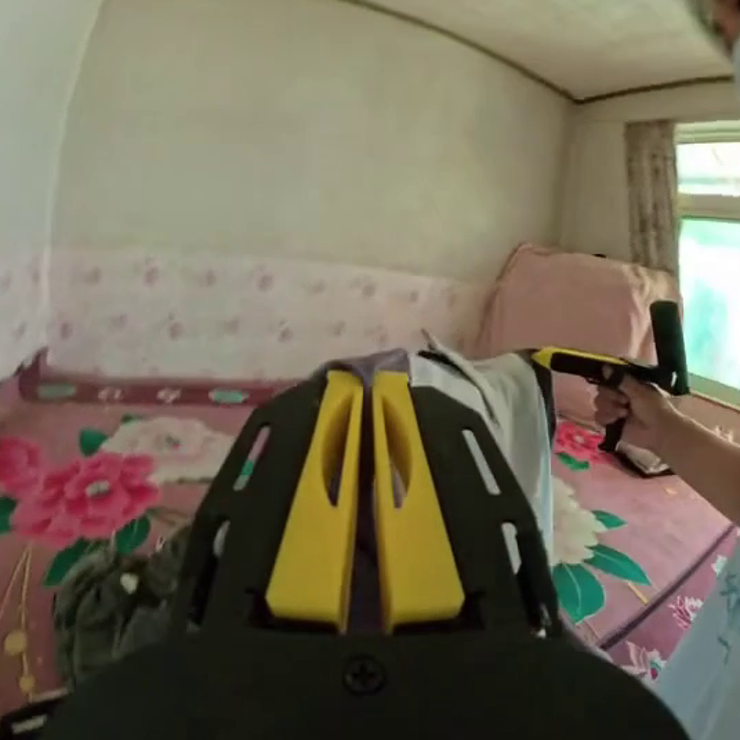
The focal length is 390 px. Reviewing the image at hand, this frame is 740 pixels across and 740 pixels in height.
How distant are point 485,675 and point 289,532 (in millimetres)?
44

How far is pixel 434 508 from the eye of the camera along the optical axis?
7.7 centimetres

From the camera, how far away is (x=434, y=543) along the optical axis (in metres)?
0.071

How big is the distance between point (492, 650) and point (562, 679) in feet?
0.040

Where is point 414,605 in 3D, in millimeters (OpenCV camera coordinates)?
(8, 41, 60)

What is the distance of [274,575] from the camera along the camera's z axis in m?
0.064

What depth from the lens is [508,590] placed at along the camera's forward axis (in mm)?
62

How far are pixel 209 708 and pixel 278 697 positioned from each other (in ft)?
0.034

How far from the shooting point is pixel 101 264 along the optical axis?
1.299 metres

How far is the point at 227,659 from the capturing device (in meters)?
0.046

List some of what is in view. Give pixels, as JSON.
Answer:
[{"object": "dark crumpled garment", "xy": [113, 599]}, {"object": "pink pillow", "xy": [563, 297]}]

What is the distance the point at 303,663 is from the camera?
4.6 centimetres

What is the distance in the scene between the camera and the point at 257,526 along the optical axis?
72 millimetres

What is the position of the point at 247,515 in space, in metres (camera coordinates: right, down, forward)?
(-0.025, 0.030, 0.074)

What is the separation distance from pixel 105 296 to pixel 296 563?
5.523 ft
